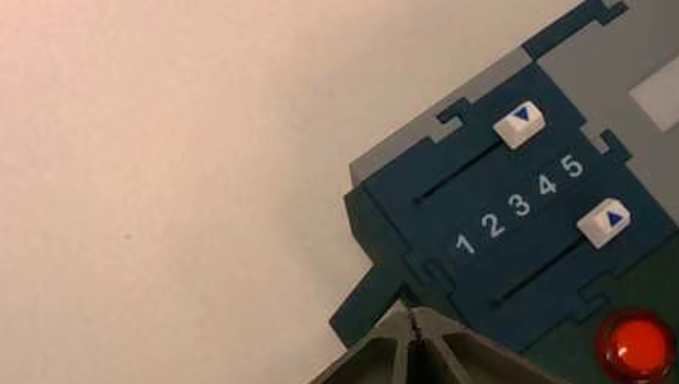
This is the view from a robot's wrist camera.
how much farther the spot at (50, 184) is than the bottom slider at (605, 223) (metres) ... 0.131
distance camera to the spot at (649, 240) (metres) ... 0.274
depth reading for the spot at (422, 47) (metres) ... 0.402
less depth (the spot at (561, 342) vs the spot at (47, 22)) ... spot at (561, 342)
